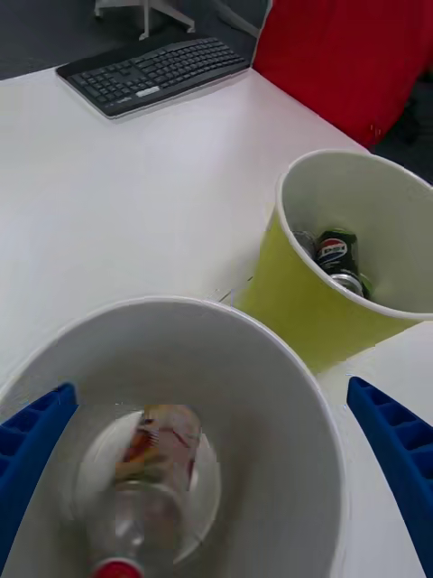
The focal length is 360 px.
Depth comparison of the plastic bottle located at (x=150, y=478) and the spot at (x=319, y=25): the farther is the spot at (x=319, y=25).
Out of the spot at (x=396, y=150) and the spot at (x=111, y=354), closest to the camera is the spot at (x=111, y=354).
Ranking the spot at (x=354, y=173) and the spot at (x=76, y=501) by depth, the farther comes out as the spot at (x=354, y=173).
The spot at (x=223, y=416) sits 341mm from the camera.
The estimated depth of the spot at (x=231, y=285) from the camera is 535mm.
